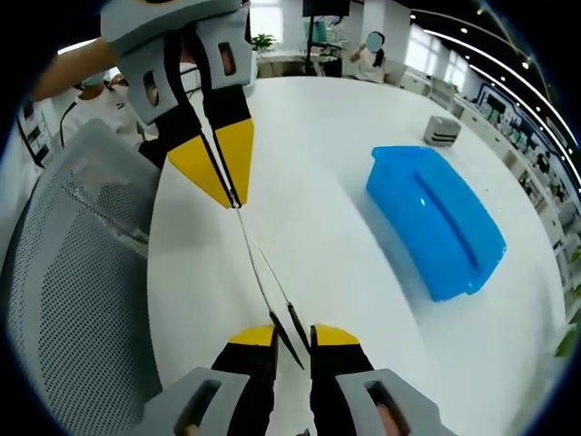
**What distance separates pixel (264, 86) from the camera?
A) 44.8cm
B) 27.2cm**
A)

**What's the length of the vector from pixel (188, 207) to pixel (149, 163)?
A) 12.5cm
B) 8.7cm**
A)

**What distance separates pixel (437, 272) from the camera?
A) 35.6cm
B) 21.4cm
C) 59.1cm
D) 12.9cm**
D)

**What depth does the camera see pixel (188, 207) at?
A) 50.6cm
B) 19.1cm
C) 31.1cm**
B)

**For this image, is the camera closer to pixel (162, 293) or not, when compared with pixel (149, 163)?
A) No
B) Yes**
B)

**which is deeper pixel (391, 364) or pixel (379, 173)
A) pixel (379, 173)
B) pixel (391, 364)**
A)

